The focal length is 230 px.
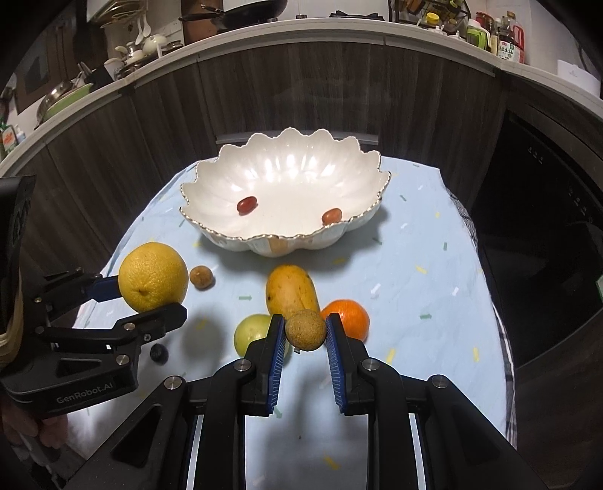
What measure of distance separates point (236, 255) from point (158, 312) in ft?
0.545

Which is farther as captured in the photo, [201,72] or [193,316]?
[201,72]

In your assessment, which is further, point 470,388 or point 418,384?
point 470,388

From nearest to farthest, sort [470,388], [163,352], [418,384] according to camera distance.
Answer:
[418,384], [470,388], [163,352]

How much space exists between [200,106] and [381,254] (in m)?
0.801

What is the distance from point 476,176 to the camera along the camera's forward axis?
2.027 ft

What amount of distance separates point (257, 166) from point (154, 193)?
0.840 meters

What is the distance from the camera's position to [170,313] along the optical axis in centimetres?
13.0

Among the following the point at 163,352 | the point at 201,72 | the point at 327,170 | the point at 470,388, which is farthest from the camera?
the point at 201,72

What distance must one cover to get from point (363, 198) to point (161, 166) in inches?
39.30

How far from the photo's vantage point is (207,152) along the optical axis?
0.792m

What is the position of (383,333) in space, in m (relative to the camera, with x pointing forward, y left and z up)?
(0.207, -0.075, -0.070)

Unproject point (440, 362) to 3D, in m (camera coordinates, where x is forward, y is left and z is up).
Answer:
(0.179, -0.128, -0.097)

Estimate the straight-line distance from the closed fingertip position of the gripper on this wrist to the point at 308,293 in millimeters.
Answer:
85

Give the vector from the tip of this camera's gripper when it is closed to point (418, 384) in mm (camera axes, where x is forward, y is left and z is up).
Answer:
(-64, -38, -7)

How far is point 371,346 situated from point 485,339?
0.426ft

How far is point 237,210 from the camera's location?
33.1 cm

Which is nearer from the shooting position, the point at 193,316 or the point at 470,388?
the point at 470,388

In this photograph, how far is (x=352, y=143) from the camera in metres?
0.338

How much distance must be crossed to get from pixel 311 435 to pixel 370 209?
0.218 m

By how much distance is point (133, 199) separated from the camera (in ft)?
2.578

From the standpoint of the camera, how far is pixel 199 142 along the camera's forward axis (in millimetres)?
756

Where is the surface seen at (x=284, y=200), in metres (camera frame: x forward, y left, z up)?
(0.341, 0.032, 0.090)

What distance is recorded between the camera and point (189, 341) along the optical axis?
0.688 ft

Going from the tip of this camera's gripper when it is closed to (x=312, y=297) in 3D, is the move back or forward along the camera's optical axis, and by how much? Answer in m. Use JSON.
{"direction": "forward", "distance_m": 0.085}

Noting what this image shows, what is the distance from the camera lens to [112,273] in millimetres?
268

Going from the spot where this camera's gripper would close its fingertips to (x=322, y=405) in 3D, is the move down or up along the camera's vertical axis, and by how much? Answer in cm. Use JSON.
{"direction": "down", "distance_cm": 8.6}
